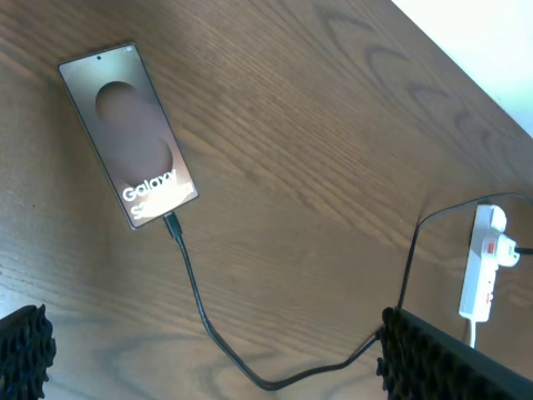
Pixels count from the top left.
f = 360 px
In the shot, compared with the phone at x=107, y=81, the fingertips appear lower.
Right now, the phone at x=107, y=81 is 30 cm from the gripper tips.
